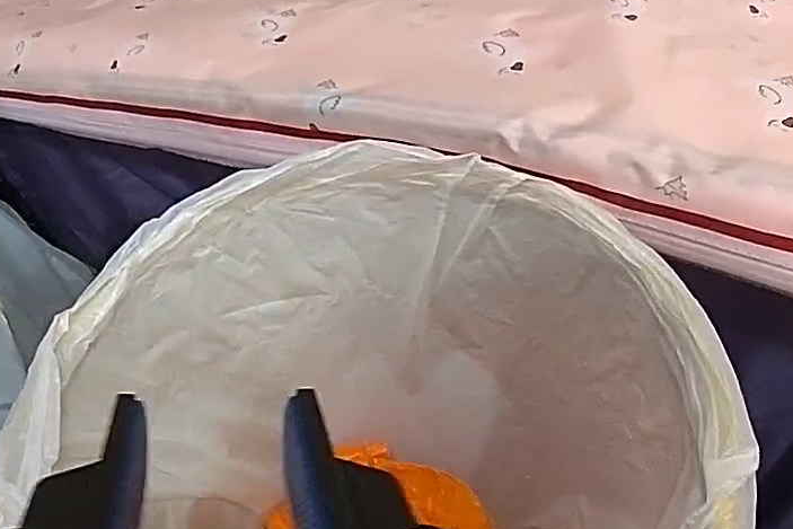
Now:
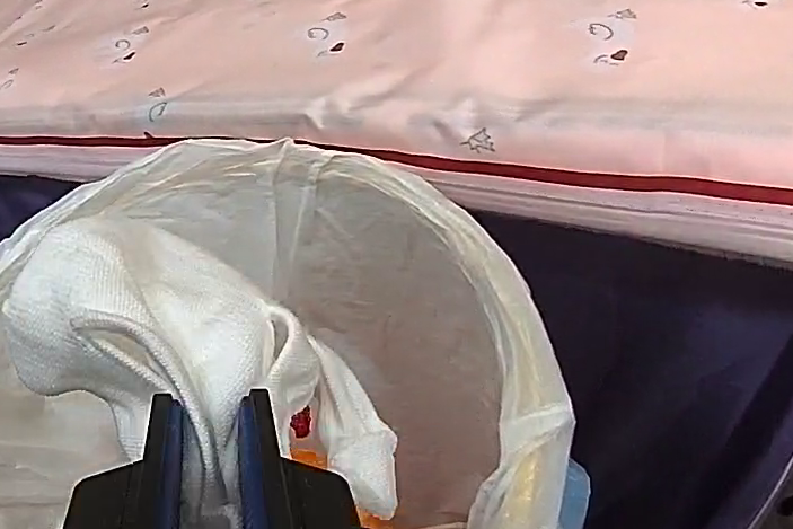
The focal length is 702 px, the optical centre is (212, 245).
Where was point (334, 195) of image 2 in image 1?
[512, 216]
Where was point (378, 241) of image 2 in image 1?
[549, 267]
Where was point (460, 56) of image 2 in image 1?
[646, 98]
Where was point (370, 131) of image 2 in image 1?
[566, 161]
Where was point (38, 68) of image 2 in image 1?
[173, 36]
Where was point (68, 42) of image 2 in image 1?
[200, 12]
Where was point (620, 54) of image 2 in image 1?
[790, 121]
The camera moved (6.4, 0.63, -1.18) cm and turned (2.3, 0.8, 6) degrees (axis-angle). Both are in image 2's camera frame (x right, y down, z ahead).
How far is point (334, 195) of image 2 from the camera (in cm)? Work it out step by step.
In image 1: (512, 216)
Lens distortion: too large to triangulate
Estimated depth ≈ 26.1 cm
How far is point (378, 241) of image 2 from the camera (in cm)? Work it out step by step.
In image 1: (549, 267)
Lens distortion: too large to triangulate
Estimated depth ≈ 26.0 cm
